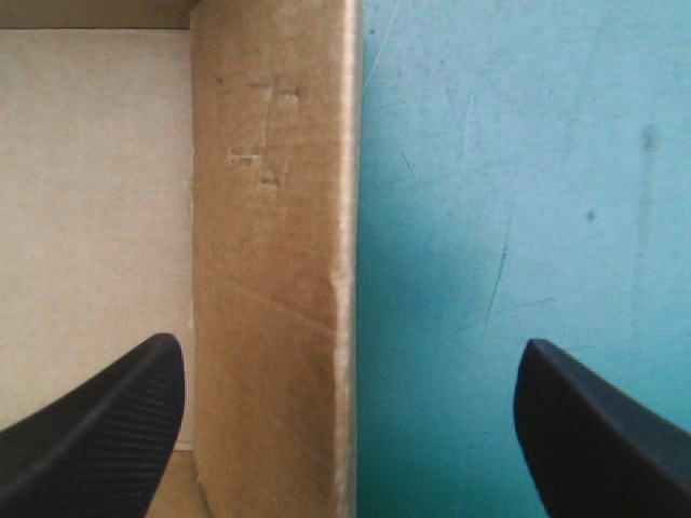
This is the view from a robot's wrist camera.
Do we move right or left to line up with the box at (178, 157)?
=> Left
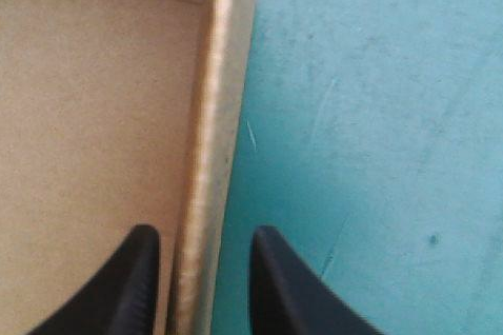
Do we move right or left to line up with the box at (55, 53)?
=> Left
